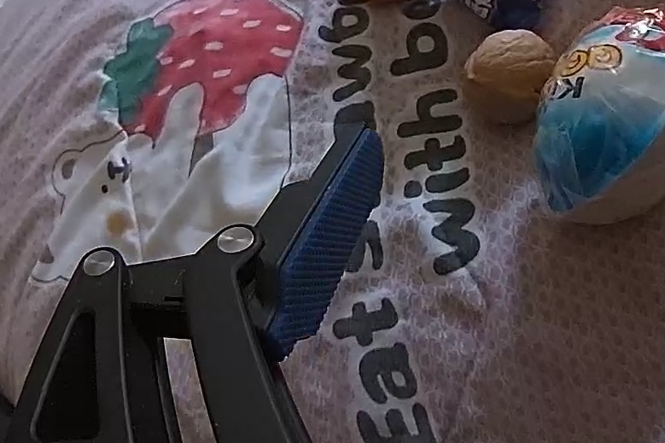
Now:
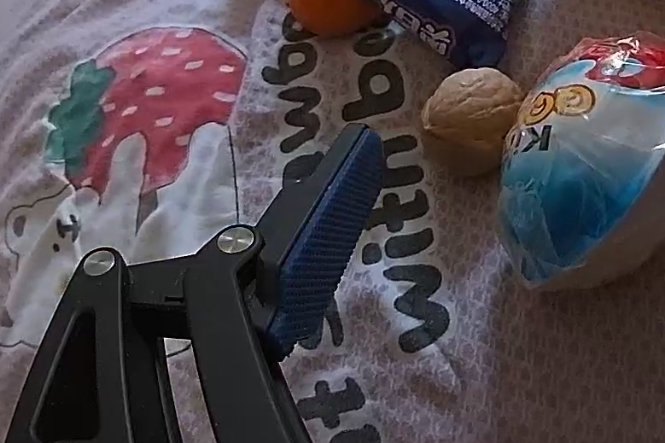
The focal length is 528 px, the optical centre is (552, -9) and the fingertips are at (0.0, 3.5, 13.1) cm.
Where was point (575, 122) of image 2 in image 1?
[604, 75]
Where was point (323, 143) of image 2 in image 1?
[371, 94]
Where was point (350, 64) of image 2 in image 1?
[399, 26]
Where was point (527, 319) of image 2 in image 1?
[549, 248]
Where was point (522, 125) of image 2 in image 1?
[558, 77]
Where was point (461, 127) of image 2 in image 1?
[500, 77]
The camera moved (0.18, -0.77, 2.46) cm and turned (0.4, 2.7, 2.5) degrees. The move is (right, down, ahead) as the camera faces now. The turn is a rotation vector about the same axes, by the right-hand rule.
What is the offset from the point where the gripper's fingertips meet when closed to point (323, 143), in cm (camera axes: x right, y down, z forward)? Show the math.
In image 1: (371, 94)
Lens distortion: too large to triangulate
Depth ~ 15.5 cm
Right of the camera ~ -7.4 cm
Down from the camera ~ 5.0 cm
Offset = (right, down, depth) - fingertips = (-7.4, 5.0, 15.5) - (0.0, 3.5, 13.1) = (-7.4, 1.5, 2.4) cm
Would closing now pinch that exact spot? no
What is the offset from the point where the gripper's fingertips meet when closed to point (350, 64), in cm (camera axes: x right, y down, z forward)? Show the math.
In image 1: (399, 26)
Lens distortion: too large to triangulate
Depth ~ 17.4 cm
Right of the camera ~ -7.1 cm
Down from the camera ~ 2.6 cm
Offset = (right, down, depth) - fingertips = (-7.1, 2.6, 17.4) - (0.0, 3.5, 13.1) = (-7.1, -0.9, 4.3) cm
Would closing now pinch that exact spot? no
